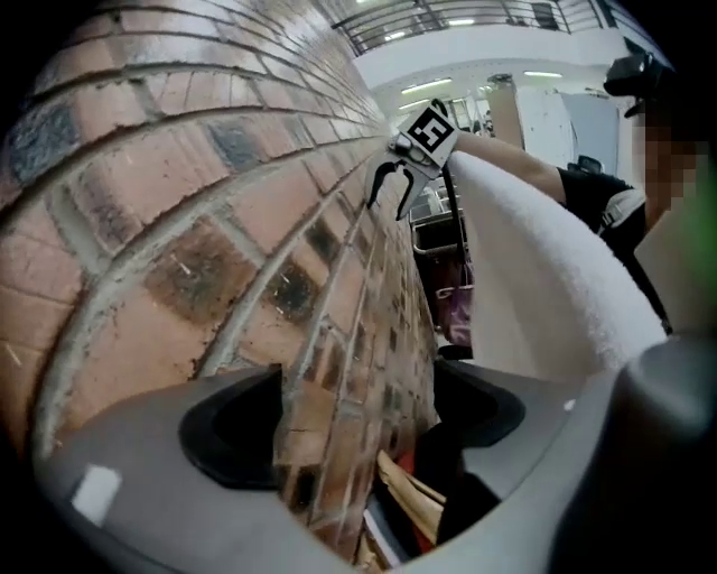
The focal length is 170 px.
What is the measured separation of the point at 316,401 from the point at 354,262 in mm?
171

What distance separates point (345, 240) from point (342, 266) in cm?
4.1

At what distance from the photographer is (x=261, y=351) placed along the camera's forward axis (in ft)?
0.30

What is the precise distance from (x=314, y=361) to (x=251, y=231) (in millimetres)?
110

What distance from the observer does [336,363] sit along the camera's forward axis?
0.509 ft

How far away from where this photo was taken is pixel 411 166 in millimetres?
248

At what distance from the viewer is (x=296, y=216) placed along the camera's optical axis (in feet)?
0.46

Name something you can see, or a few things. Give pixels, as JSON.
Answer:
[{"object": "cloth", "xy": [560, 264]}]

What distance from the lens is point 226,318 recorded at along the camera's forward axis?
7.7 centimetres

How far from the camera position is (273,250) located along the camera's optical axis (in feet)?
0.38

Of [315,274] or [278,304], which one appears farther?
[315,274]

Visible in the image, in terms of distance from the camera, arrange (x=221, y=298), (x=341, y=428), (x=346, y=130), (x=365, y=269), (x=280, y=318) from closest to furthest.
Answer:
(x=221, y=298), (x=280, y=318), (x=341, y=428), (x=365, y=269), (x=346, y=130)

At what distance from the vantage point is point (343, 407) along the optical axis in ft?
0.48

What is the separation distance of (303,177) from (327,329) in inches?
6.25

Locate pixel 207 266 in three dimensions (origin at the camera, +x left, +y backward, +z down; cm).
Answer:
(8.1, -7.2, -1.1)

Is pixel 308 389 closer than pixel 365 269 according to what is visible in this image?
Yes

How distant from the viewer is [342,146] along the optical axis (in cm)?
27.4

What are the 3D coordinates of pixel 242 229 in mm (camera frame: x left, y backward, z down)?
(76, -93, -37)
